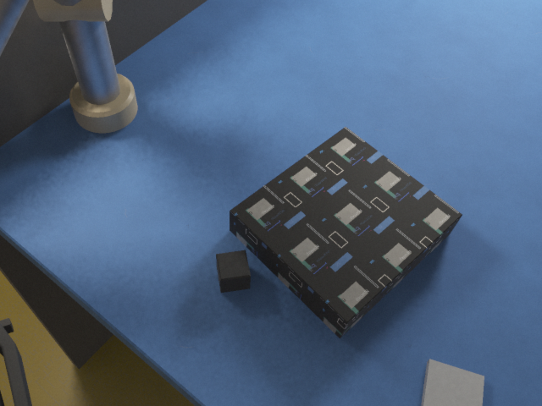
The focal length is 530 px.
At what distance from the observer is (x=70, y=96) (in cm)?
61.4

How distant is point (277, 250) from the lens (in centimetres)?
50.6

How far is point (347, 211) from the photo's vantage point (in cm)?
53.7

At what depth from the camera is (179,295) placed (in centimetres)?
51.7

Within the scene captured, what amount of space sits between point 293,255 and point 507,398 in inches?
8.89

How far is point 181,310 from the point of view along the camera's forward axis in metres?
0.508

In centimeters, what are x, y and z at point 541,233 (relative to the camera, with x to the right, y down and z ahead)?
(28.9, 3.2, 58.5)

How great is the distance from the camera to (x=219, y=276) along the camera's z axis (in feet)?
1.641

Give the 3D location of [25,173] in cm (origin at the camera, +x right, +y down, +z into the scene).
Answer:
(-27.7, -3.3, 58.7)

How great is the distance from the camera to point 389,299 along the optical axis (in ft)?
1.736

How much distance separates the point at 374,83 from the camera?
0.703 metres

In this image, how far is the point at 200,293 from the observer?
51.9 centimetres

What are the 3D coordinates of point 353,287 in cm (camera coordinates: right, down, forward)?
(7.5, 7.7, 49.0)

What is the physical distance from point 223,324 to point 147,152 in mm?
230
